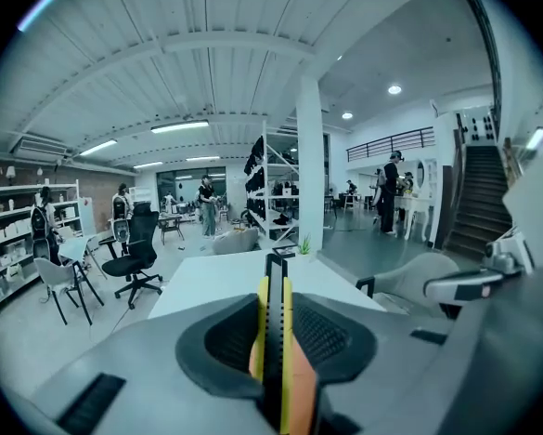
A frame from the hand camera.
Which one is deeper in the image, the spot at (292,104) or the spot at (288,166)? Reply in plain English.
The more distant is the spot at (292,104).

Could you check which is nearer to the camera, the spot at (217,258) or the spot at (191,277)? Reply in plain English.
It's the spot at (191,277).

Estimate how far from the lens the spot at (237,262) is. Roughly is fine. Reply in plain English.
It's about 0.6 m away.

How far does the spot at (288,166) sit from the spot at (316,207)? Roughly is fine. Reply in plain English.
Straight line: 0.7 m.

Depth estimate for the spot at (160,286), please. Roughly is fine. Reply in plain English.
The depth is 1.4 m.

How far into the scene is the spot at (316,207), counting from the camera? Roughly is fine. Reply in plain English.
It's roughly 1.8 m from the lens.

